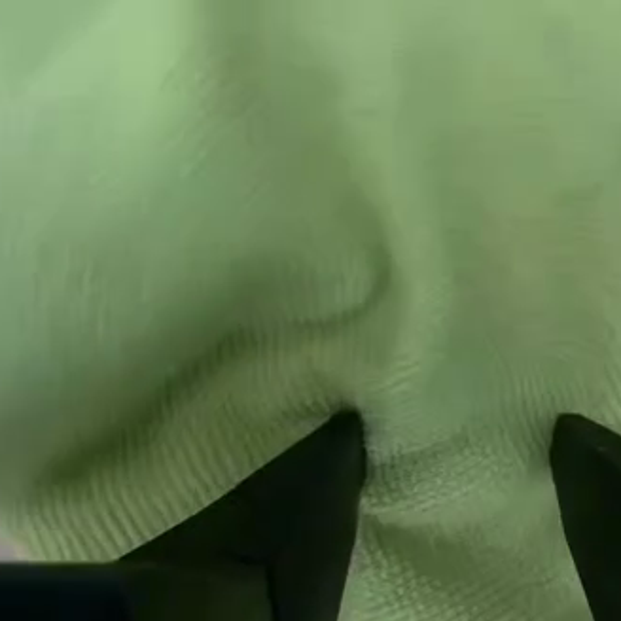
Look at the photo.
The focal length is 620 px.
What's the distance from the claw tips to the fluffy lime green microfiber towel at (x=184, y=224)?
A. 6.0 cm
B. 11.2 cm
A
